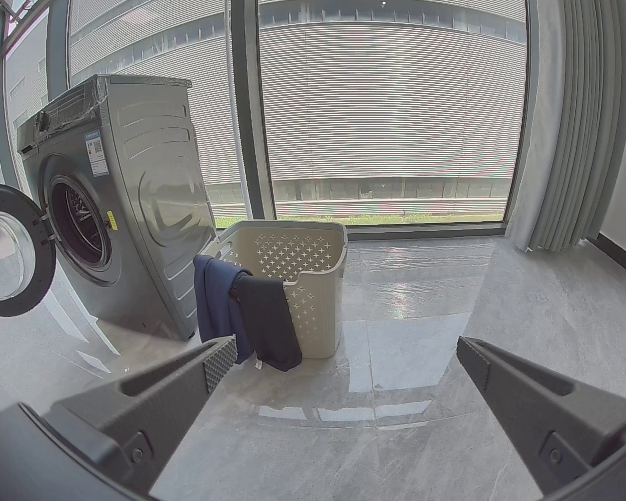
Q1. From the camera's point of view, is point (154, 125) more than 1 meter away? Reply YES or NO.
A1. NO

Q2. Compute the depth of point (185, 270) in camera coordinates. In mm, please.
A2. Its depth is about 777 millimeters.

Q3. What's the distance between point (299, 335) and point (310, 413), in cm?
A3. Roughly 21.1 centimeters in a straight line.

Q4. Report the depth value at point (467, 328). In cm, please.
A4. Its depth is about 71.5 centimeters.

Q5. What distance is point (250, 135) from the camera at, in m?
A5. I'd estimate 0.982 meters.

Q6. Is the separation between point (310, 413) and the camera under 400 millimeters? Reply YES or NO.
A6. NO

